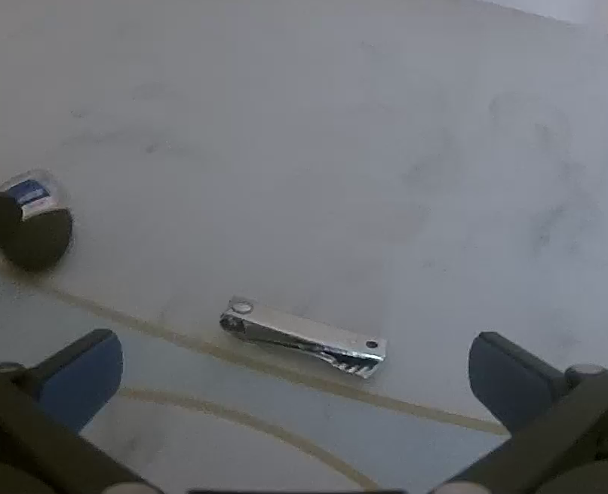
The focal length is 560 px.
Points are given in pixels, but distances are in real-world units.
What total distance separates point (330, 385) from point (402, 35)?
0.230 meters

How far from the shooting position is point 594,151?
0.251 meters

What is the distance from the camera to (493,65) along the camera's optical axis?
0.298 m

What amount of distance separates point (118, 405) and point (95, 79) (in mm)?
206

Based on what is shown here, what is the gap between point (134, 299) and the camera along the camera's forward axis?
8.13 inches

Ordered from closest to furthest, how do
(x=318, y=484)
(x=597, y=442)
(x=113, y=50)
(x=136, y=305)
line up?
(x=597, y=442)
(x=318, y=484)
(x=136, y=305)
(x=113, y=50)

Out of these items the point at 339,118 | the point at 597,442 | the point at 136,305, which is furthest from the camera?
the point at 339,118

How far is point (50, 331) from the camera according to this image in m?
0.197

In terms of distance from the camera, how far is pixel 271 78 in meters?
0.295

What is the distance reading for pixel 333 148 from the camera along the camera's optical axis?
0.257 m

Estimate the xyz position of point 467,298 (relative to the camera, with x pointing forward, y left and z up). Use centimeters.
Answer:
(20.2, -6.1, -2.0)

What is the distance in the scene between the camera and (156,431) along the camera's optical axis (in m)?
0.173

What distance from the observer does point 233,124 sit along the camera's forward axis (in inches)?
10.65

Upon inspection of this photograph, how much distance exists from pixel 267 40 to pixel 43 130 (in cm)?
14.2

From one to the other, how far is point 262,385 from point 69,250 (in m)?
0.103

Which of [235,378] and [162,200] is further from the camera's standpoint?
[162,200]

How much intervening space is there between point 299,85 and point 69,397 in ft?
0.749

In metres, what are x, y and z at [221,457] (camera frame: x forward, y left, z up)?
(0.167, 0.026, -0.067)

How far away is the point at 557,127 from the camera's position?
0.263 meters

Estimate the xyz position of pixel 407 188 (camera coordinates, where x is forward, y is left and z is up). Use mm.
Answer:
(239, -45, 25)

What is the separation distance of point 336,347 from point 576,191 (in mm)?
136

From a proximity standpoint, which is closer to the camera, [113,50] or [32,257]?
[32,257]
